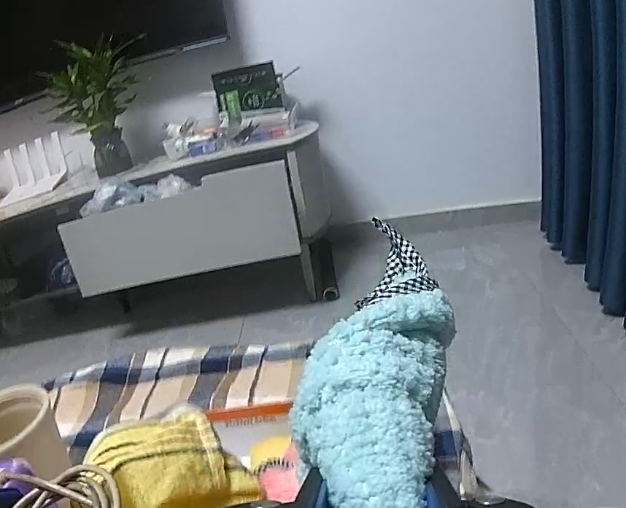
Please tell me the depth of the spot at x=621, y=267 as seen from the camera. 1113 millimeters.
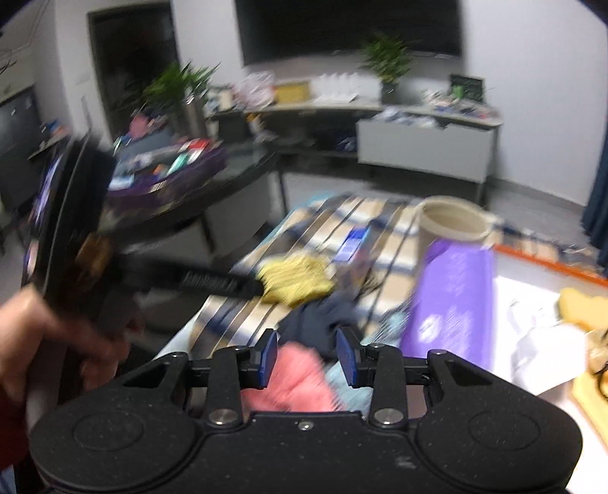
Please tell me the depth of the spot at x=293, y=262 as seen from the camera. 349 millimeters.
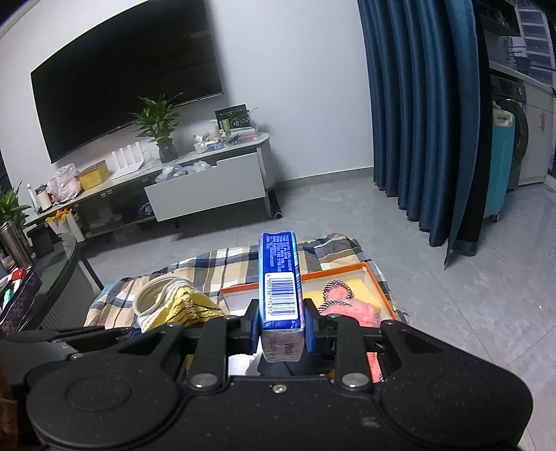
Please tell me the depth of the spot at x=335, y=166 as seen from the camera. 1748 millimeters.
